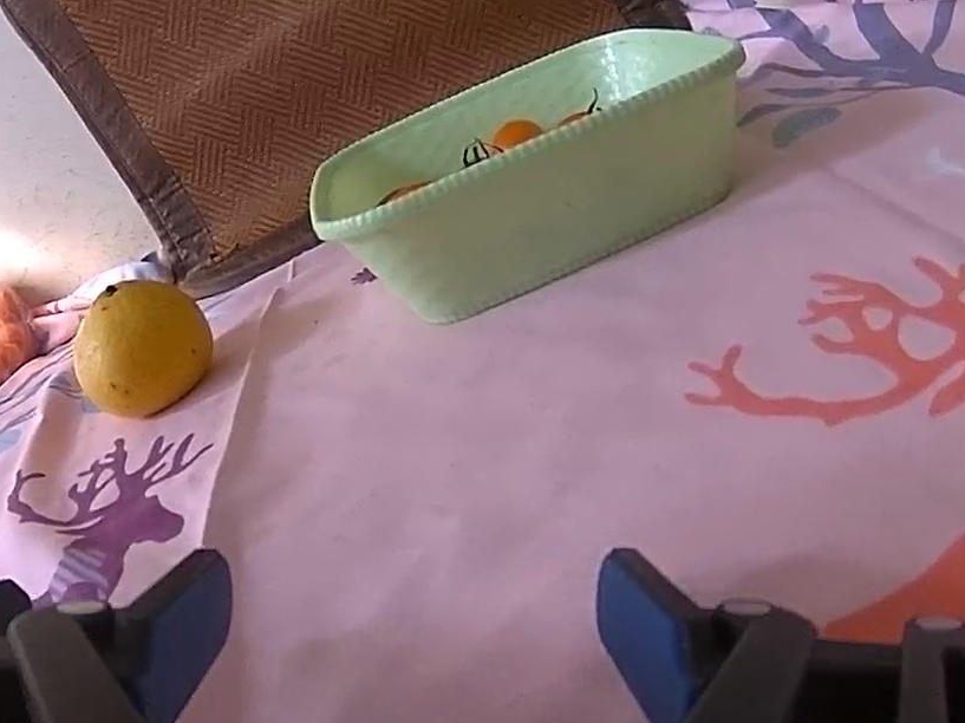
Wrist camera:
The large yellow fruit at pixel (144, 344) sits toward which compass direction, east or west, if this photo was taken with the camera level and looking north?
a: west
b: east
a
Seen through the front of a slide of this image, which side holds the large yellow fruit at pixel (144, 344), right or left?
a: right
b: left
b
